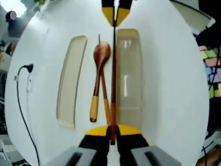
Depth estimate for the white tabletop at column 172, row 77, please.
162 mm.

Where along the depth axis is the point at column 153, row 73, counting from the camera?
173 mm.

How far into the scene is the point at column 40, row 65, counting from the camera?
247 mm.

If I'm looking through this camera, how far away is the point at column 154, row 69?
173 mm.

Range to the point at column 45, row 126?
196 mm.

